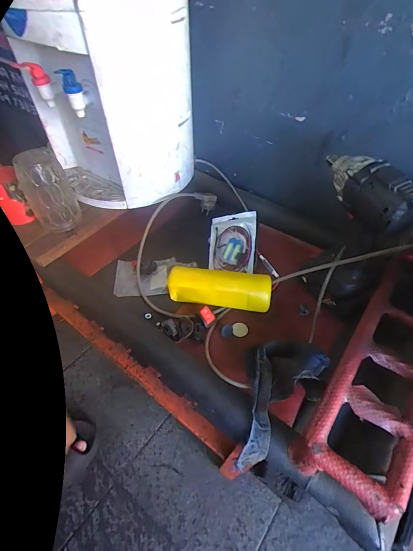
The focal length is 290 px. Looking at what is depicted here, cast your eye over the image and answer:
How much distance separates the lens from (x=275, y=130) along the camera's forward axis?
0.577 meters

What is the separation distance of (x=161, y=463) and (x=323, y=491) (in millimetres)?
434

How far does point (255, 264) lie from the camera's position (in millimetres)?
576

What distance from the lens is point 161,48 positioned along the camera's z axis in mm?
459

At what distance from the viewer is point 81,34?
37.9cm

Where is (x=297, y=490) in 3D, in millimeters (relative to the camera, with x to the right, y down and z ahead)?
(177, 420, 575)

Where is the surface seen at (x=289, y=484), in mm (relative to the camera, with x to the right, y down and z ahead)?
(163, 413, 581)

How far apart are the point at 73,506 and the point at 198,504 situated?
0.253 m

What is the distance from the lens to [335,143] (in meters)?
0.519

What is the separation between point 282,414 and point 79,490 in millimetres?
499

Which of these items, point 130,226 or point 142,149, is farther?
point 130,226

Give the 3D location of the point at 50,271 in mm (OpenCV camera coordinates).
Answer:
(-277, -8, 523)

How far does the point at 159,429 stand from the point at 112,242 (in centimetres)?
44.4

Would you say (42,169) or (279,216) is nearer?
(42,169)

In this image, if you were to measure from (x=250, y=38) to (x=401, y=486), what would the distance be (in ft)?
2.215

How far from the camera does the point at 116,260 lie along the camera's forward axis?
58.1 centimetres

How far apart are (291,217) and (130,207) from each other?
1.107 ft

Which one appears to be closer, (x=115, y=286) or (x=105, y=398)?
(x=115, y=286)

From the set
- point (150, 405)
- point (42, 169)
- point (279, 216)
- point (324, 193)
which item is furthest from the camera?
point (150, 405)

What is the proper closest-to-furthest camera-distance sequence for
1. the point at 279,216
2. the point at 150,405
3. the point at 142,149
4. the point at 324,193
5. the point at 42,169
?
1. the point at 42,169
2. the point at 142,149
3. the point at 324,193
4. the point at 279,216
5. the point at 150,405

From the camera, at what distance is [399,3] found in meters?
0.368

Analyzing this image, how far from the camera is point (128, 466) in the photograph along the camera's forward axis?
0.642 meters

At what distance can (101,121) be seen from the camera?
1.687ft
